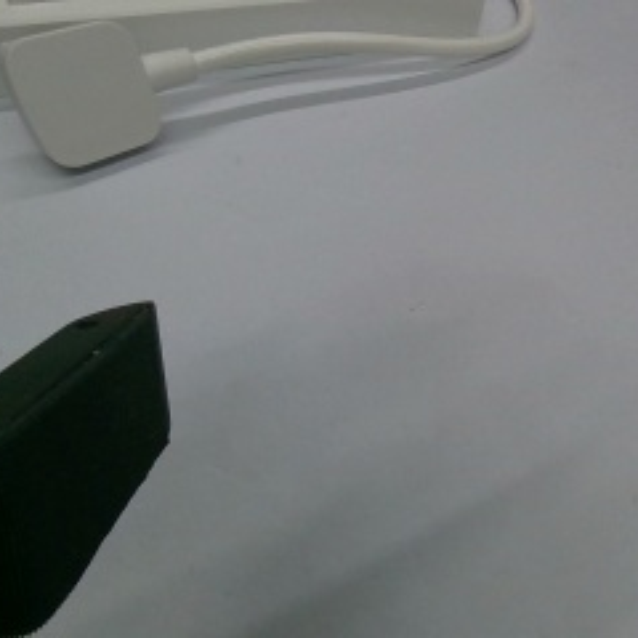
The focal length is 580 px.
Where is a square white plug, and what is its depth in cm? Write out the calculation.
Pixel: (81, 86)
Edges: (23, 111), (144, 71)
Apparent size = √((144 − 23)² + (111 − 71)²) = 127 px
Actual size ≈ 3.5 cm
Depth = focal length × actual size / apparent size = 580 × 3.5 / 127 = 16.0 cm
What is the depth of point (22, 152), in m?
0.179
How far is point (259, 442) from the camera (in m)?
0.140
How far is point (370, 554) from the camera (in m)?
0.130
